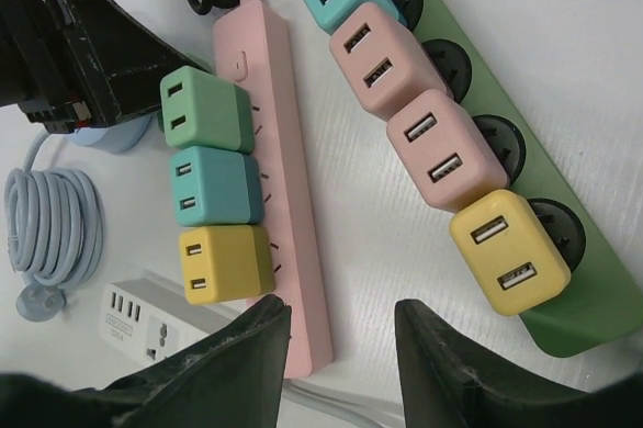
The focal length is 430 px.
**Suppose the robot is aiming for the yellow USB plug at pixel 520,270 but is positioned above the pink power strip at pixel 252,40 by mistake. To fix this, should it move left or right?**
right

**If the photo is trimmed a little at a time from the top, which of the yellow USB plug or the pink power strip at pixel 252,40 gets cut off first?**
the pink power strip

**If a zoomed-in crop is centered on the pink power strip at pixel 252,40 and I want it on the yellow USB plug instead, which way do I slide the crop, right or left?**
right

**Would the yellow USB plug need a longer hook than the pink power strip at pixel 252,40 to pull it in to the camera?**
no

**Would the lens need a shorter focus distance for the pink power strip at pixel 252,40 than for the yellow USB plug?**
no

